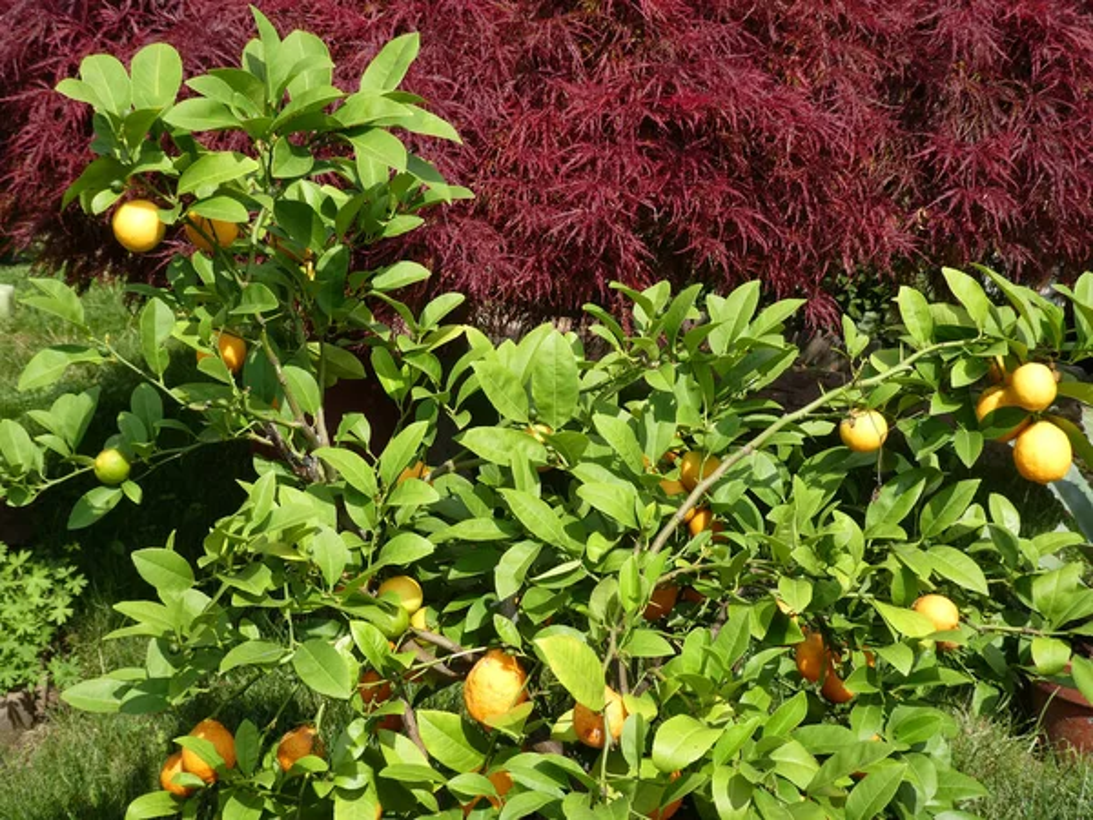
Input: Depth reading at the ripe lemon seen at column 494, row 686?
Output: Seen from the camera, the ripe lemon seen at column 494, row 686 lies at a depth of 1.64 m.
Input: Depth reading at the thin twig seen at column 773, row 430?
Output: Seen from the camera, the thin twig seen at column 773, row 430 lies at a depth of 1.73 m.
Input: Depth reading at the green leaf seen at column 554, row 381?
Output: Seen from the camera, the green leaf seen at column 554, row 381 lies at a depth of 1.69 m.
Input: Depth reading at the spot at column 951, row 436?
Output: Seen from the camera, the spot at column 951, row 436 lies at a depth of 1.73 m.
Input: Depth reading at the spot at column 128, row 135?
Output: Seen from the camera, the spot at column 128, row 135 lies at a depth of 1.63 m.
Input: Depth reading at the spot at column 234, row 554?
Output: Seen from the camera, the spot at column 234, row 554 lies at a depth of 1.64 m.
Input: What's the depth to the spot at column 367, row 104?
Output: Seen from the camera, the spot at column 367, row 104 lies at a depth of 1.62 m.
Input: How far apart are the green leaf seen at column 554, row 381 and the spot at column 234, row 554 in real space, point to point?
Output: The 3D distance between the green leaf seen at column 554, row 381 and the spot at column 234, row 554 comes to 0.33 m.
